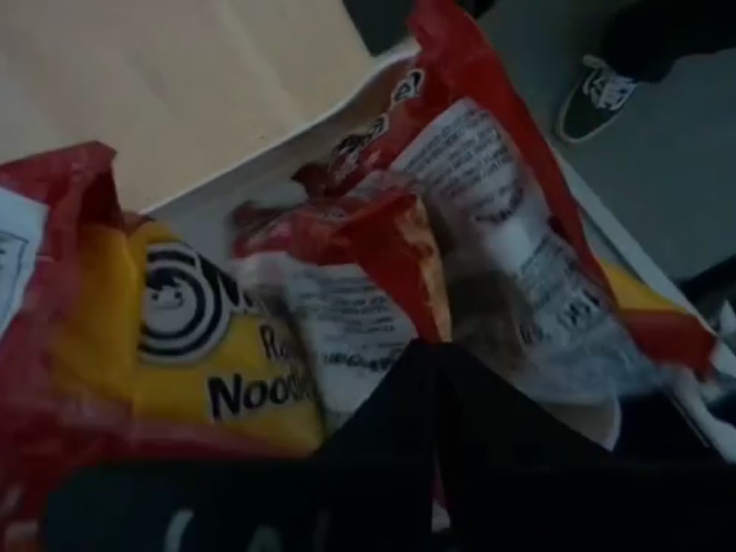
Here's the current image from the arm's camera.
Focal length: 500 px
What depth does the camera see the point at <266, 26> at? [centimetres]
Approximately 20.6 centimetres.
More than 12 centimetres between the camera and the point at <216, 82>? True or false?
true
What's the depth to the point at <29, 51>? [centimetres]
Its depth is about 21.2 centimetres.
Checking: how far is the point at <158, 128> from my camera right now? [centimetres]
About 21.8 centimetres.
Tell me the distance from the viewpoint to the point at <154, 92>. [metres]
Its depth is about 0.214 metres.
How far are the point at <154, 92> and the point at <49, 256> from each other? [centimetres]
Straight line: 14.6 centimetres.
